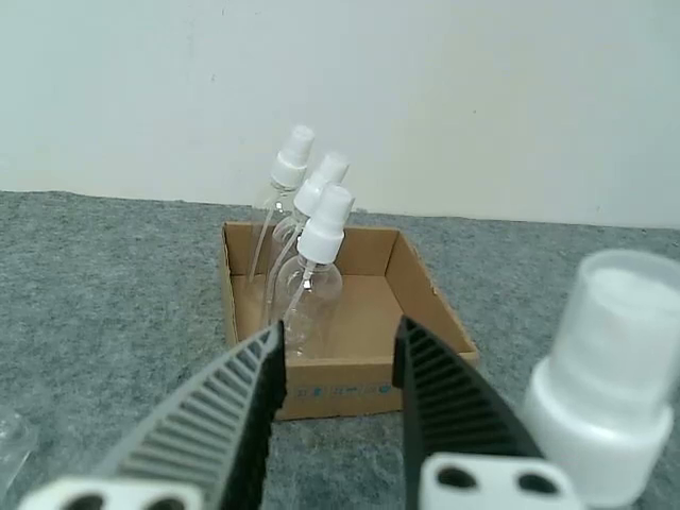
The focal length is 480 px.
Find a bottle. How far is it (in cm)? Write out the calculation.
Position in the image: (308, 291)
Edge pixels: (283, 265), (339, 274)
Apparent span = sqrt((339 - 283)^2 + (274 - 265)^2) = 57 px
Physical span ≈ 3.5 cm
Distance from the camera = focal length * physical span / apparent span = 480 * 3.5 / 57 = 29.5 cm
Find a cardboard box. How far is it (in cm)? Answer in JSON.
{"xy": [386, 278], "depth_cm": 45.6}
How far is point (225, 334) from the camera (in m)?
0.35
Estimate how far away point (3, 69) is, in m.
0.40
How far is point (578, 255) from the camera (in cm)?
57.4
